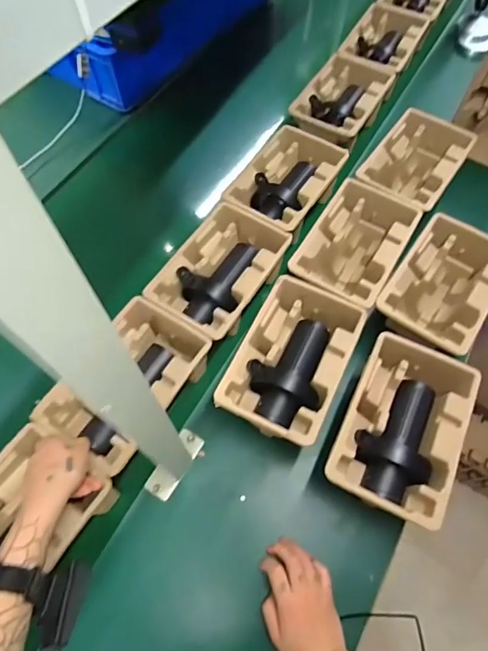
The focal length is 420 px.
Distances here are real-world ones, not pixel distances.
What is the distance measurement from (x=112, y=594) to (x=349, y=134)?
0.84 metres

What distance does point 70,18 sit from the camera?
0.16 m

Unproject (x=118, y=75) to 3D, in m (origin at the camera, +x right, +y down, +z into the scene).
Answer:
(-0.265, -0.528, 0.885)

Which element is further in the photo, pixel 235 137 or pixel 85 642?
pixel 235 137

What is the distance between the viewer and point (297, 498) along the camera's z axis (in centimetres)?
61.4

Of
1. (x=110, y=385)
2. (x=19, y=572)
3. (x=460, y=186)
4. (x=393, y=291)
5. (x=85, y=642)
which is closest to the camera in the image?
(x=110, y=385)

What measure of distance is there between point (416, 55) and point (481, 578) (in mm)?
1455

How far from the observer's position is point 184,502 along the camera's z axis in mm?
609

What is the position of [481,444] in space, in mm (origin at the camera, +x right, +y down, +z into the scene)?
(633, 317, 1119)

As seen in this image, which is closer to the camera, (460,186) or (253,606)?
(253,606)

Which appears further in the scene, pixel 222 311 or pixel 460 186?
pixel 460 186

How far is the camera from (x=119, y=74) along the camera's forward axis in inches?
34.84

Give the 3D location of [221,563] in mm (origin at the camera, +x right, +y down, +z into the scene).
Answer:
(-31, 331, 584)

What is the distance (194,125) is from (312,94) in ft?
0.85

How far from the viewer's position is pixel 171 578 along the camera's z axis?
573mm

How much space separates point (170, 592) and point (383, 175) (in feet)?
2.50

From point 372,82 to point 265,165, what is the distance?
0.31 meters

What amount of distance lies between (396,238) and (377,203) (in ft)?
0.34

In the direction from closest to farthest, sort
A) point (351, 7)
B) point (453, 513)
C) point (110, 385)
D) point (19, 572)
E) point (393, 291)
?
point (110, 385), point (19, 572), point (393, 291), point (453, 513), point (351, 7)

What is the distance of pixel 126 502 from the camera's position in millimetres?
597

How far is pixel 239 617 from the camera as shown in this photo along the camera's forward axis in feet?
1.83

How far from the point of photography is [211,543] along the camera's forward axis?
1.945 ft

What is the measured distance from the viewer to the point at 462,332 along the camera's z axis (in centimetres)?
60.5
